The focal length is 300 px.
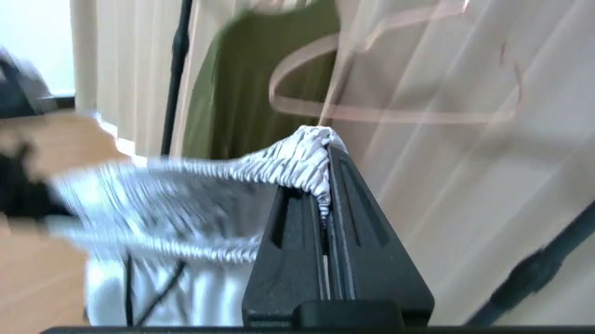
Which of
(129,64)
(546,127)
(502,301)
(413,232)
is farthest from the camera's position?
(129,64)

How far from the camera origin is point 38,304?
0.845 m

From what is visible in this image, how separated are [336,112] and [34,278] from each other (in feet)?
3.334

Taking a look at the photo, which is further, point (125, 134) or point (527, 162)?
point (125, 134)

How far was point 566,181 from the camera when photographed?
21.57 inches

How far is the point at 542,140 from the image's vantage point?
1.793 feet

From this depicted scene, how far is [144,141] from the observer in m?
1.162

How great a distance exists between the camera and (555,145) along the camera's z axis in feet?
1.773

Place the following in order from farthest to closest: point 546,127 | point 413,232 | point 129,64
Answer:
point 129,64 > point 413,232 > point 546,127

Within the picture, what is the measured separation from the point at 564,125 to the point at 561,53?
4.87 inches

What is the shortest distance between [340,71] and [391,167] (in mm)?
253

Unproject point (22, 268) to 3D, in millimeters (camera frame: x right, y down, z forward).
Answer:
(-842, 308, 914)

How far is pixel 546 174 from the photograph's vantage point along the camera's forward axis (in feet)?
1.844

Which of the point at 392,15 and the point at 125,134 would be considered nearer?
the point at 392,15

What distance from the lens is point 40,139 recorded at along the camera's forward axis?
1403 millimetres

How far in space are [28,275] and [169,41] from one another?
83.7 cm

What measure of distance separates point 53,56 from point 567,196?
187.6cm

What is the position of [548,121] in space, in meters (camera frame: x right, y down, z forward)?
(0.448, -0.085, 0.533)

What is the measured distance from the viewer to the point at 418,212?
71.2cm

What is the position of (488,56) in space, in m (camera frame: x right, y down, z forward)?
(0.348, -0.204, 0.542)

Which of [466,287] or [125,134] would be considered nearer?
[466,287]

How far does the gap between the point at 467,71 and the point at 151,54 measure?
90.8cm

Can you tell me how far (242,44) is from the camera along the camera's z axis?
0.458 m
